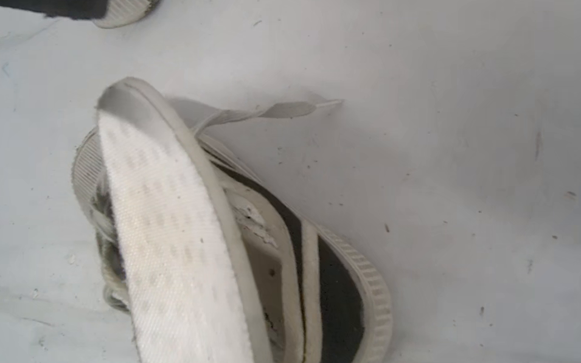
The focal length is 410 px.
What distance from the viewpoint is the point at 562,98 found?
22.2 centimetres

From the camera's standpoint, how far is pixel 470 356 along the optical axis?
0.216m

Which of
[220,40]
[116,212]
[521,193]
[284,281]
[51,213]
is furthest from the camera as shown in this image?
[51,213]

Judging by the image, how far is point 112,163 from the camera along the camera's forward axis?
0.147m

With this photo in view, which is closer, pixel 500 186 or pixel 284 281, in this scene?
pixel 284 281

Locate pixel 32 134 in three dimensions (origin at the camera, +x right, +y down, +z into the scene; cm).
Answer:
(-24.5, -4.2, 37.1)

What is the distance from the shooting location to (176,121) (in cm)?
11.3

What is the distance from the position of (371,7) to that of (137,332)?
0.226 m

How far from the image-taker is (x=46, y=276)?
0.335m

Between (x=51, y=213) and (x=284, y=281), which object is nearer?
(x=284, y=281)

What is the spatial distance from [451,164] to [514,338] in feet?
0.288

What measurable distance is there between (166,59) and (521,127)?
252 millimetres

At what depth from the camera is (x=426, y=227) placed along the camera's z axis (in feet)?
0.770

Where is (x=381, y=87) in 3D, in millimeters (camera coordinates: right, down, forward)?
(55, -54, 258)

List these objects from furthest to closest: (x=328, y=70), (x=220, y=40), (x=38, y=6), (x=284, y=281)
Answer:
(x=220, y=40) → (x=328, y=70) → (x=284, y=281) → (x=38, y=6)

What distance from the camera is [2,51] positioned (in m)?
0.410

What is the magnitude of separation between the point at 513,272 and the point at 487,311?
23 millimetres

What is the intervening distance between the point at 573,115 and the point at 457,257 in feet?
0.293

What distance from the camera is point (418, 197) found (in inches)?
9.42

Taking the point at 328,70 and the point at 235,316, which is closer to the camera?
the point at 235,316

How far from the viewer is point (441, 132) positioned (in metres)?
0.241

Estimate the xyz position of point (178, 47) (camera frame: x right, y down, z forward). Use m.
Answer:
(-0.091, -0.101, 0.323)

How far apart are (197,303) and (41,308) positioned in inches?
11.39
